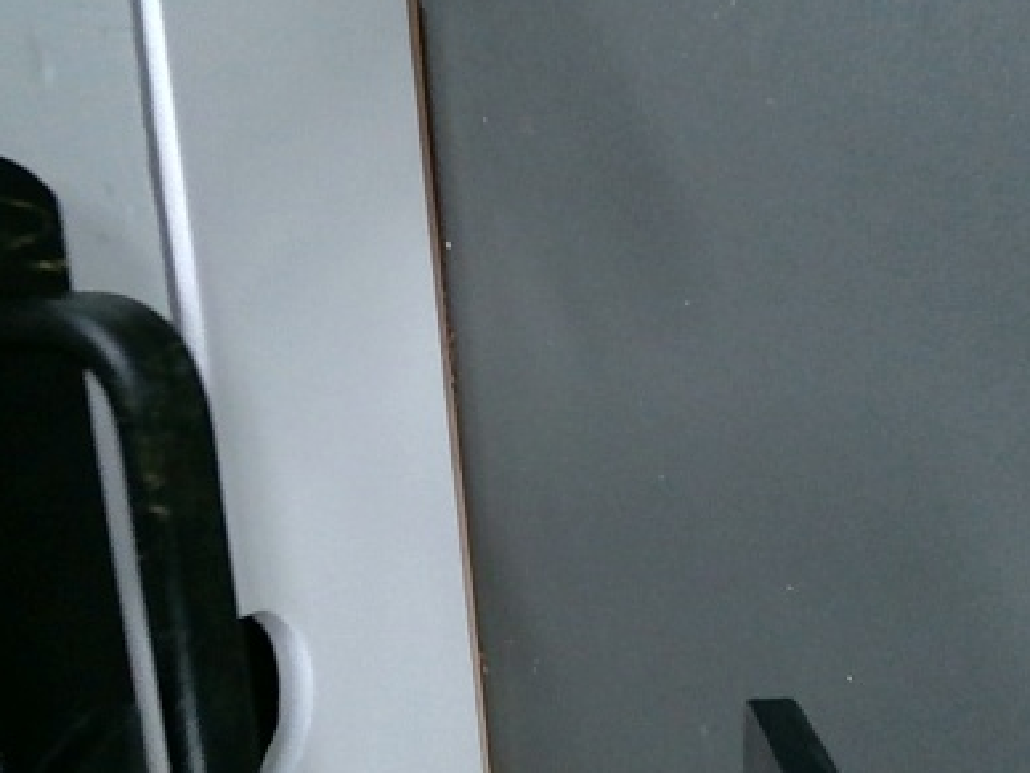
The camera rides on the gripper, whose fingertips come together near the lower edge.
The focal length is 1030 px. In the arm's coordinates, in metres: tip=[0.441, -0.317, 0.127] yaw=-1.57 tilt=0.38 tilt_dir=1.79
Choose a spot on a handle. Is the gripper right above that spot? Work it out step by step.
Handle: at (160, 609)
Going straight down, the gripper lands at: (650, 524)
Offset right in the image ≈ -0.028 m
Offset up in the image ≈ 0.036 m (measured in the arm's xy plane; from this camera angle, the point appears below the landing spot)
Image right, in the arm's axes = (cos(yaw), sin(yaw)) = (cos(-1.57), sin(-1.57)) = (0.001, -1.000)
Image up, in the arm's axes = (-sin(yaw), cos(yaw)) = (1.000, 0.001)
Move = offset right × image right + offset up × image up = -0.028 × (0.001, -1.000) + 0.036 × (1.000, 0.001) = (0.036, 0.028) m
New position = tip + move = (0.441, -0.317) + (0.036, 0.028) = (0.477, -0.289) m
Length of the move = √(0.036² + 0.028²) = 0.046 m
Lined up (within 0.02 m)? 0.046 ≥ 0.02, so no
